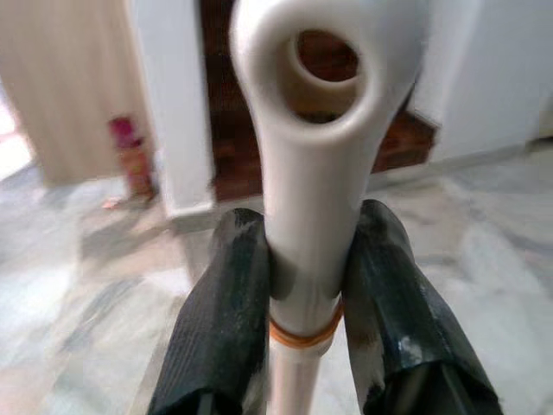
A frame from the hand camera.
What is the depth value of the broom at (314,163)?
Approx. 62 mm.

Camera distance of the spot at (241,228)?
Approx. 80 mm.

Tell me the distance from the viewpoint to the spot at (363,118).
Approx. 59 mm.

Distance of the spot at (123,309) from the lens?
Approx. 951 mm.

